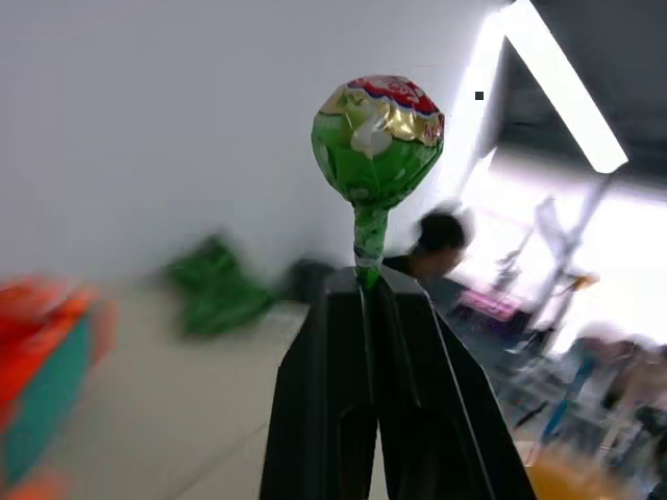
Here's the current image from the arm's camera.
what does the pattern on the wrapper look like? it's mostly shiny green with a gold band and a red patch with white marks near the top.
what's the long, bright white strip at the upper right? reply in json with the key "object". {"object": "light"}
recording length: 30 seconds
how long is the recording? 30 seconds
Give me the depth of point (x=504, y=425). roughly 2.5 in
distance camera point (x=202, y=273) roughly 32.6 in
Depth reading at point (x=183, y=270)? roughly 32.5 in
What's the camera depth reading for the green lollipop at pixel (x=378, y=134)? roughly 3.1 in
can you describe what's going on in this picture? a black gripper is holding a wrapped lollipop upright by its stick, with the candy end at the top. behind it is a blurry indoor room with a pale wall, a bright light strip and a dark-haired person. there's also a crumpled green thing and something orange and teal off to the left, both out of focus.
